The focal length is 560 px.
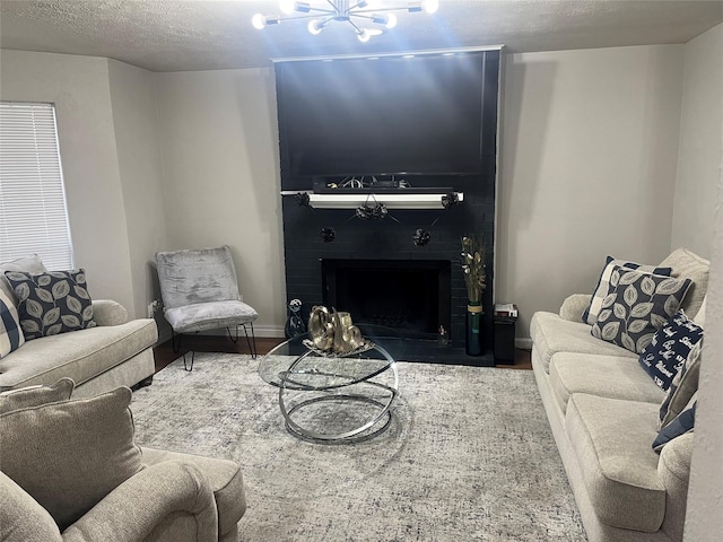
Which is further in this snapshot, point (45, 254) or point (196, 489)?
point (45, 254)

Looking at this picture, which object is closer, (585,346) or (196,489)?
(196,489)

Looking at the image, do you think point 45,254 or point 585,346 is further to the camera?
point 45,254

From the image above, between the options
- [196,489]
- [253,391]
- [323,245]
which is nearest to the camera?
[196,489]

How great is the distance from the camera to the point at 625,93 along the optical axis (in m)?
4.19

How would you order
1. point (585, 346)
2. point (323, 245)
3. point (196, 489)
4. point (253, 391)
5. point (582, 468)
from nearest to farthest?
point (196, 489) → point (582, 468) → point (585, 346) → point (253, 391) → point (323, 245)

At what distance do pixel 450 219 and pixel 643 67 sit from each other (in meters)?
1.80

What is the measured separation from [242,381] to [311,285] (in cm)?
111

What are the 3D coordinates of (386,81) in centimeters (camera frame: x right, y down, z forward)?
(19, -145, 425)

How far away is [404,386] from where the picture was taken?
3883 millimetres

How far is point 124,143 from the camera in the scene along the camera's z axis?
4.51 meters

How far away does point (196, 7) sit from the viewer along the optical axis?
9.91 feet

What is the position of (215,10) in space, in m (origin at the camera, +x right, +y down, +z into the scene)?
(-0.81, -1.45, 3.09)

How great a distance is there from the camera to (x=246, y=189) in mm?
4949

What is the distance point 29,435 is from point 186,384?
2.63 metres

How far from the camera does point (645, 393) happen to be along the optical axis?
8.38 feet

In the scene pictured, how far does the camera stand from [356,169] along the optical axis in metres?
4.46

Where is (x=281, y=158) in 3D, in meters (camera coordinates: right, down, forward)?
(-0.66, -0.94, 4.63)

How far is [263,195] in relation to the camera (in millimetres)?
4930

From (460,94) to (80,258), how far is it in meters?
3.28

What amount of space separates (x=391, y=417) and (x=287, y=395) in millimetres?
779

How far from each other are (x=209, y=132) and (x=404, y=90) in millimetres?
1816

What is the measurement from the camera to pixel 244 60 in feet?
14.6
